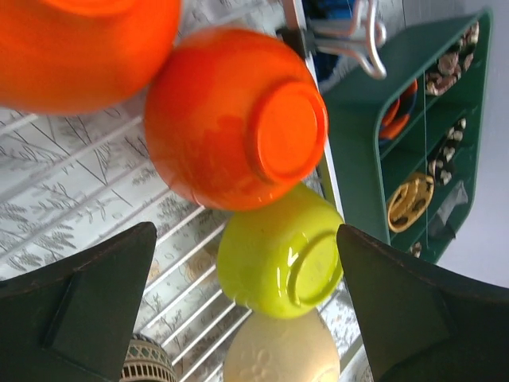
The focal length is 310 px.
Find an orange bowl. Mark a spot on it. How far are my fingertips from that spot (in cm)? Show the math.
Where the fingertips would meet: pixel (245, 231), depth ≈ 14.9 cm
Orange bowl: pixel (237, 121), depth ≈ 14.2 cm
Forward = object depth − fingertip depth = 14.2 − 14.9 = -0.7 cm
Right of the fingertips ≈ -0.4 cm
Down from the fingertips ≈ -5.1 cm
Total distance = √(forward² + right² + down²) = √((-0.7)² + (-0.4)² + (-5.1)²) = 5.2 cm
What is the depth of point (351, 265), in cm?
13.0
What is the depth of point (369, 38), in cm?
15.3
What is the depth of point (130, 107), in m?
0.201
